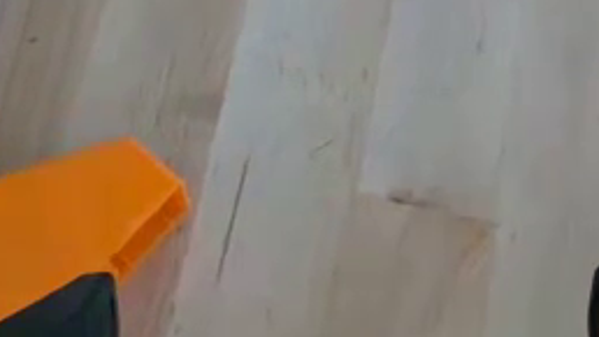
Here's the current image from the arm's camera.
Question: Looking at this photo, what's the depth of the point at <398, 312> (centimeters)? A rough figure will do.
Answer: Somewhere near 22 centimeters.

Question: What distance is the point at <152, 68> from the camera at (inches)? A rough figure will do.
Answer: Approximately 9 inches.

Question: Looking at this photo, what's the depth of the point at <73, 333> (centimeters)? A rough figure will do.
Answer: Around 9 centimeters.

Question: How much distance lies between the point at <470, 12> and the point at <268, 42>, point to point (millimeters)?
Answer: About 68 millimeters, straight-line.

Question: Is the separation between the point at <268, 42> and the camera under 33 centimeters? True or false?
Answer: True

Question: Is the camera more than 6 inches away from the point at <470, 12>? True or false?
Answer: True

